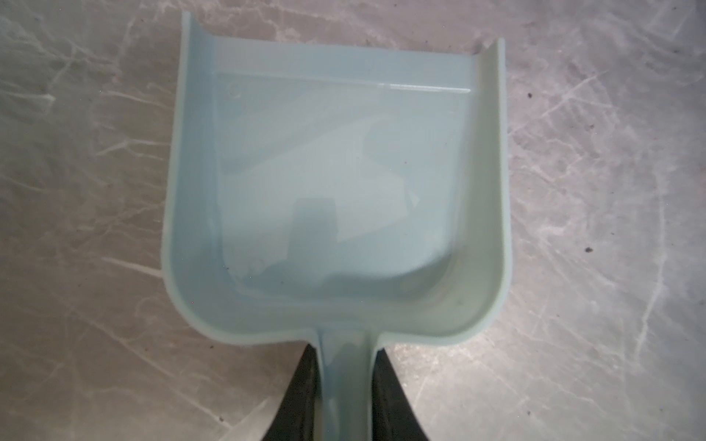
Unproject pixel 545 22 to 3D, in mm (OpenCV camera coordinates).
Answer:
(93, -84, 114)

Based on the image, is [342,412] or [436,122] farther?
[436,122]

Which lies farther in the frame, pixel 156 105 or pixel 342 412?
pixel 156 105

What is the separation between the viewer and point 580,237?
0.116 m

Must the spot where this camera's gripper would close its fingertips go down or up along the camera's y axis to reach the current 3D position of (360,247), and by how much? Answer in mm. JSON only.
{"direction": "up", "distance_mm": 38}

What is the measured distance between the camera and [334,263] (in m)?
0.106

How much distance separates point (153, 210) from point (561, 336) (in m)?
0.192

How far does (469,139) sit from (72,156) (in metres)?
0.171

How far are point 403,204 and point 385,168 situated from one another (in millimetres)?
17

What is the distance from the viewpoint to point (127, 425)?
106mm

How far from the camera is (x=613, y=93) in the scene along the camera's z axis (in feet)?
0.381

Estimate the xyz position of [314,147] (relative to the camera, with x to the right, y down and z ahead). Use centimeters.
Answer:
(-1.3, -2.7, 10.7)

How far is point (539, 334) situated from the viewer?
0.378 feet

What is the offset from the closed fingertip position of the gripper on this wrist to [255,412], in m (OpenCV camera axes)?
(-0.038, 0.030, 0.014)

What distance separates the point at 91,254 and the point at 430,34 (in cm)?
17.3

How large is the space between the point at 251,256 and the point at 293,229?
0.021 metres

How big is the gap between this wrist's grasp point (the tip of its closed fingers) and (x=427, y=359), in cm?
4.4

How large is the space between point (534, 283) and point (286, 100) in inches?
5.38

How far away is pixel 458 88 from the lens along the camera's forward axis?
0.111 m

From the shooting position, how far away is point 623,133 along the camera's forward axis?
117 millimetres

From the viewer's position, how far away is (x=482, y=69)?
0.364 feet

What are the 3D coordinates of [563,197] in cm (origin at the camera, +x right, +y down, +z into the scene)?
(10.3, -0.8, 11.6)

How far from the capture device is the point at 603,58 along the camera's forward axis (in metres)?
0.116

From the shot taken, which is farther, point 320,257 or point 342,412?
point 320,257

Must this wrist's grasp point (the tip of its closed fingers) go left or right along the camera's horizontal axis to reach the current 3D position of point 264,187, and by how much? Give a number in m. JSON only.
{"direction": "left", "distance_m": 0.033}
